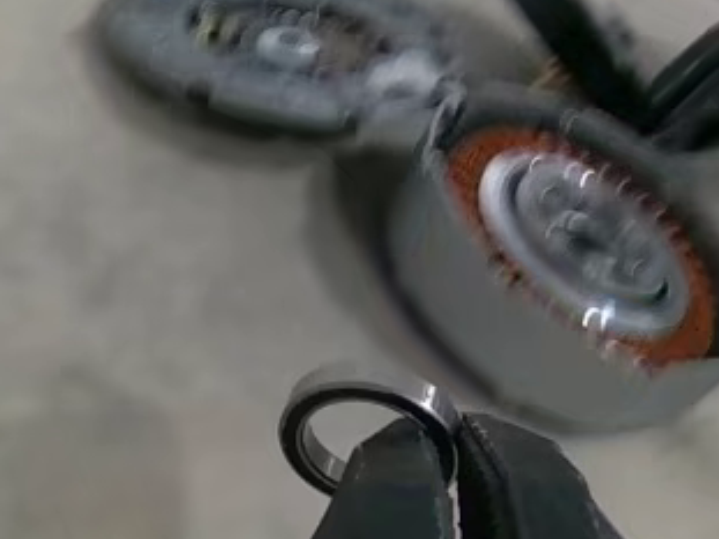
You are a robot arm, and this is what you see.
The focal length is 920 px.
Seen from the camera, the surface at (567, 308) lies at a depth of 19.9cm.
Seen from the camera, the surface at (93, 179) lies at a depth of 19.3cm.
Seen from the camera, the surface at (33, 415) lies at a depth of 14.8cm.
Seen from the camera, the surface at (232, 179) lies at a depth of 21.3cm.
